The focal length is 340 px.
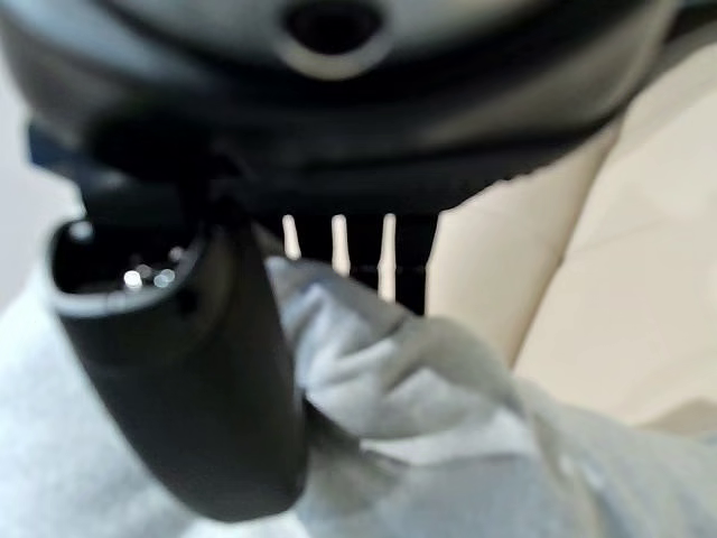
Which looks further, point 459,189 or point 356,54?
point 459,189

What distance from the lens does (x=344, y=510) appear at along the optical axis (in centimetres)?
11.1

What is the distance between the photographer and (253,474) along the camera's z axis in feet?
0.283

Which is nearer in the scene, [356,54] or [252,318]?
[356,54]

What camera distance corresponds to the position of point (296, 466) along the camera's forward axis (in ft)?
0.304

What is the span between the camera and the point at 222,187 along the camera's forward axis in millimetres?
64

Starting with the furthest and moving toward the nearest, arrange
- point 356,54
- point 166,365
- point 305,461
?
point 305,461
point 166,365
point 356,54

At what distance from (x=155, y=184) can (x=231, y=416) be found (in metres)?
0.050

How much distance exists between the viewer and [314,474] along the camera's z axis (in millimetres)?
109

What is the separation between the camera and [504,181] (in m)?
0.064

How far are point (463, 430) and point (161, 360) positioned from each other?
0.304 feet

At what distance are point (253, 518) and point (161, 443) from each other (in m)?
0.039

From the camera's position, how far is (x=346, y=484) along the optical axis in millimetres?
110

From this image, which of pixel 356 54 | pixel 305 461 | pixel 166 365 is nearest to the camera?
pixel 356 54

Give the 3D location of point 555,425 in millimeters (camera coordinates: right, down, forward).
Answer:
(77, 57, 133)

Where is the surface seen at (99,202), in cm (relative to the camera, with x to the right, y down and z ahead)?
(-4.6, -1.4, 6.1)

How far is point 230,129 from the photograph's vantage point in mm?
51

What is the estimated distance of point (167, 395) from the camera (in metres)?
0.067

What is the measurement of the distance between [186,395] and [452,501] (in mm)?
95

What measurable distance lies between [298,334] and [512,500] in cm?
8.9

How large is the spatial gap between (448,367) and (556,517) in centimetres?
5.9

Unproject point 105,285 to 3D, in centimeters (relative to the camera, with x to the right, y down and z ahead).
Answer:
(-4.7, 0.1, 6.4)
